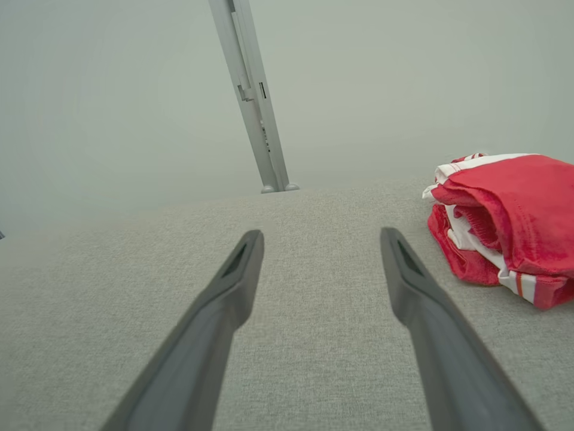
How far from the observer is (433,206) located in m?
0.346

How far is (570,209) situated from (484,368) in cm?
24.4

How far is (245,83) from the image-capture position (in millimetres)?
686

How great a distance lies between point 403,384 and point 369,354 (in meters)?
0.031

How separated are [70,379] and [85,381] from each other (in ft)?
0.055

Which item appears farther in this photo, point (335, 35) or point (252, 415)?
point (335, 35)

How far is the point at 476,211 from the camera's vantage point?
25.4 cm

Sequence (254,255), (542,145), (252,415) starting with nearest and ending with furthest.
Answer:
(254,255)
(252,415)
(542,145)

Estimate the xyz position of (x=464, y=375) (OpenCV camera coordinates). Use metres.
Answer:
(0.037, 0.033, 0.057)

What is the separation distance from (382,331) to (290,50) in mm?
598

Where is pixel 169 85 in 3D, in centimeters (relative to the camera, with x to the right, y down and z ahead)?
(-27.7, -30.8, 71.4)

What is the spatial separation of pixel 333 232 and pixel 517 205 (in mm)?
189

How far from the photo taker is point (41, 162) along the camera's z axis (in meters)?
0.886

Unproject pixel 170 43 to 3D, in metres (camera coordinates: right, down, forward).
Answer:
(-0.256, -0.382, 0.662)

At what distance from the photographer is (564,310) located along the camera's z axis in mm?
212

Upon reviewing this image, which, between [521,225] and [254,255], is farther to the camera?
[521,225]

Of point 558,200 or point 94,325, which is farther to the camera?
point 94,325

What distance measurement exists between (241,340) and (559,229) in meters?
0.271

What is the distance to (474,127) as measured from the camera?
2.124ft

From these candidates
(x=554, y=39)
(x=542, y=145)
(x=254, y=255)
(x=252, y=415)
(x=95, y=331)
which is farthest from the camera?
(x=542, y=145)

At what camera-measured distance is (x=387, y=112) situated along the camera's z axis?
66.2cm

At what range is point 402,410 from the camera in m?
0.188

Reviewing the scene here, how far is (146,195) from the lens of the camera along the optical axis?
0.901m
